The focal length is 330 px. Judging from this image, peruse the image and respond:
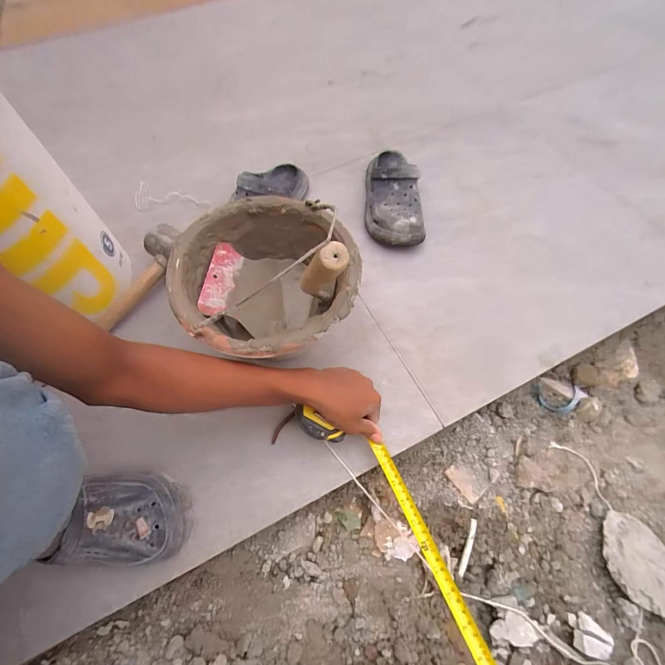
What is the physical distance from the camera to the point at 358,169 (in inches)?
28.80

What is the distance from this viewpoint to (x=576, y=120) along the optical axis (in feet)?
2.519

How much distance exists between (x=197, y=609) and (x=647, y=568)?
0.591 meters

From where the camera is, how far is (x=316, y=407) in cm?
39.2

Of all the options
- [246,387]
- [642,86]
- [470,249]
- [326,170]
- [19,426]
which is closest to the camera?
[19,426]

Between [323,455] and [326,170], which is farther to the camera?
[326,170]

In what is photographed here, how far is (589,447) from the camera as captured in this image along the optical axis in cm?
51.7

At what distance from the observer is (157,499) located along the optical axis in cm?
42.2

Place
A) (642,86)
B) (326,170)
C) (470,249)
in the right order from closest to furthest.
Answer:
1. (470,249)
2. (326,170)
3. (642,86)

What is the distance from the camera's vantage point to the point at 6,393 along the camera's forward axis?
0.144 metres

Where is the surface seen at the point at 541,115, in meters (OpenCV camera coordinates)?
(0.487, -0.504, 0.773)

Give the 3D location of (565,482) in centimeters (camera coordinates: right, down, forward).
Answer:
(34.7, 22.3, 49.4)

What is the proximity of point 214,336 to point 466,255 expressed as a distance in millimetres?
487

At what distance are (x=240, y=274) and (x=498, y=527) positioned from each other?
52.4 centimetres

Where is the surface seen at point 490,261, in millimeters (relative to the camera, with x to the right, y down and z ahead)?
(298, -134, 626)

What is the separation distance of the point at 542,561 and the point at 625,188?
728mm

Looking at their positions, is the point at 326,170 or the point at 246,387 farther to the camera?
the point at 326,170

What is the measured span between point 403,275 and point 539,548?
456mm

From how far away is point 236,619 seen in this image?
42.8 cm

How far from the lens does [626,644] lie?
1.358 ft

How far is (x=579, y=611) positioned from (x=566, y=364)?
1.132 feet

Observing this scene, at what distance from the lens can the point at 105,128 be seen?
0.860 metres

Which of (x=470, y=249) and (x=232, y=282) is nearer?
(x=232, y=282)
